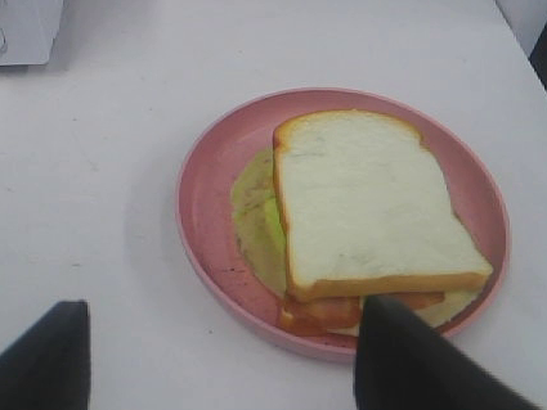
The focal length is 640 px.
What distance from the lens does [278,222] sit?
38.5 centimetres

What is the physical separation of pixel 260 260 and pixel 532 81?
0.988 ft

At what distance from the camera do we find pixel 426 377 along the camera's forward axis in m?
0.092

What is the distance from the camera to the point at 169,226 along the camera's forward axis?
426 mm

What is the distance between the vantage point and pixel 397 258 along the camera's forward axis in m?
0.361

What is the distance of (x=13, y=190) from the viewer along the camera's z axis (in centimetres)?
43.4

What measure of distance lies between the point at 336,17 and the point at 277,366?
33.8cm

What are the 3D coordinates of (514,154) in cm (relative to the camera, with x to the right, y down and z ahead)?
(17.7, -3.8, 49.3)

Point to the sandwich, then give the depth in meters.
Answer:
(366, 210), 0.379 meters

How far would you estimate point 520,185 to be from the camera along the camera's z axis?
47.5cm

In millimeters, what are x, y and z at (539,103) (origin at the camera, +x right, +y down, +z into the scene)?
(211, -81, 531)

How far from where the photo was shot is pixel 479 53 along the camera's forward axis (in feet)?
1.851

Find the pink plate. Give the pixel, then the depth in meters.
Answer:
[209, 171], 0.440 meters

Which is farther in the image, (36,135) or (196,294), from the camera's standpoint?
(36,135)

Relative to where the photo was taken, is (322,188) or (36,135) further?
(36,135)

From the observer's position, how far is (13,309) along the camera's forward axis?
381 mm

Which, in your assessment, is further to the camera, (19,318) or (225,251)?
(225,251)

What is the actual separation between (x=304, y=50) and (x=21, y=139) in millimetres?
244

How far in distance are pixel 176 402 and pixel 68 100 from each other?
25.7 centimetres
